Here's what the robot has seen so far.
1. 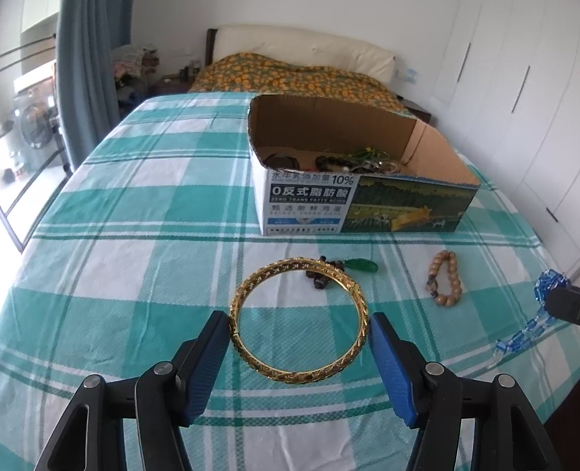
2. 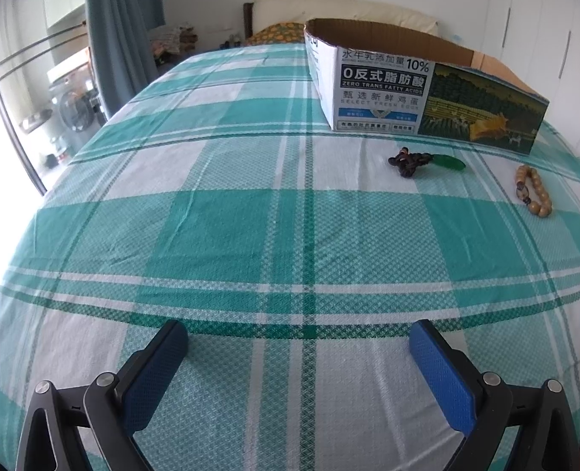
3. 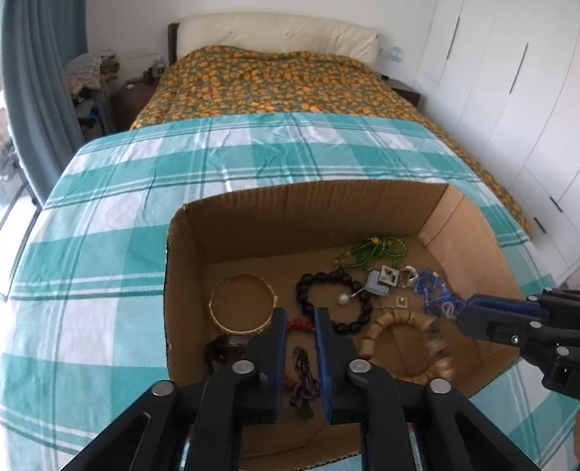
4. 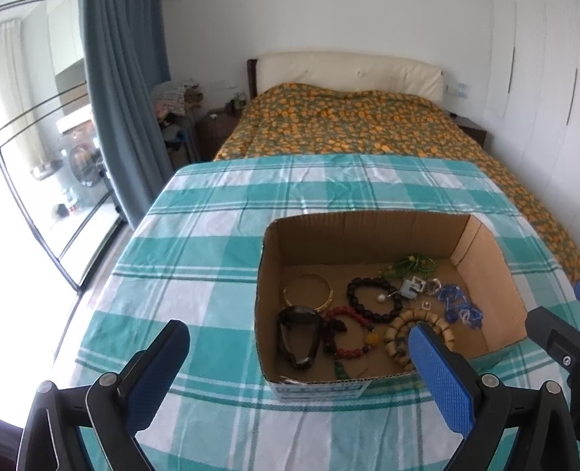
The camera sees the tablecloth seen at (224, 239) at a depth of 43 centimeters.
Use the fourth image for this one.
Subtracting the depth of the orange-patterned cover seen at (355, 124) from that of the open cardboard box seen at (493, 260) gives -139 centimeters.
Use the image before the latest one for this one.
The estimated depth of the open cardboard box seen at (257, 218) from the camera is 23 centimeters.
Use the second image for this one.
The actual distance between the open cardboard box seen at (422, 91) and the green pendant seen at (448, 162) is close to 7 centimeters.
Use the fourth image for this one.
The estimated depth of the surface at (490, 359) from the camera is 19 centimeters.
